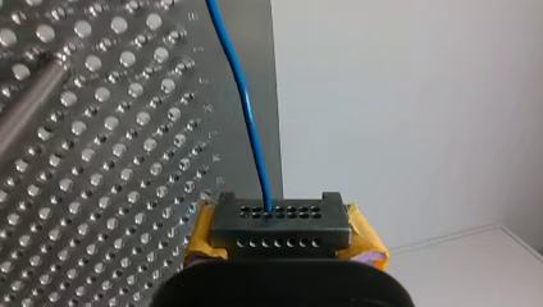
What is the direct line distance between the point at (x=219, y=241) and the dark block @ (x=279, y=224)?
=> 1.8cm
I'm checking: the dark block @ (x=279, y=224) further than 5cm from the camera? (yes/no)
=> yes
What depth would a depth sensor at the camera report for the point at (x=219, y=241)?
=> Close to 11.2cm.
What's the camera's distance to the point at (x=474, y=31)?
=> About 105.4cm from the camera.
Depth of the point at (x=409, y=232) from the viewer?
=> Estimated at 136.5cm.
Is the point at (x=68, y=21) further away from the camera than the point at (x=383, y=173)? (yes/no)
=> no
What's the depth of the point at (x=453, y=146) in this frame?
=> Somewhere near 123.1cm.
